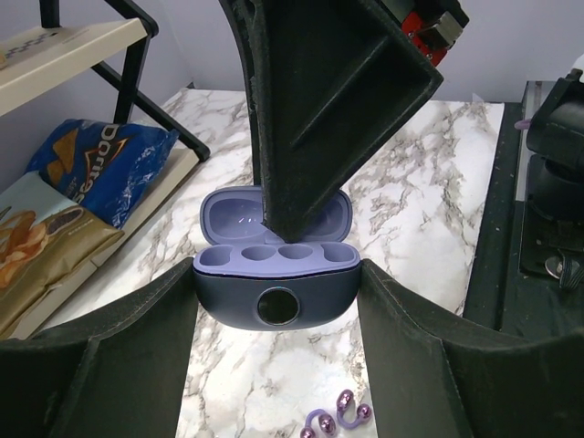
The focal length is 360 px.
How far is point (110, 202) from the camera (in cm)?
49.1
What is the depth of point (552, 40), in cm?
53.9
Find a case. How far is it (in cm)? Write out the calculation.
Location: (274, 306)
Edges: (195, 258), (359, 258)
Apparent size = 359 - 195 = 164 px
Real size ≈ 6.0 cm
Depth = focal length * real size / apparent size = 360 * 6.0 / 164 = 13.2 cm
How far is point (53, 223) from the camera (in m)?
0.455
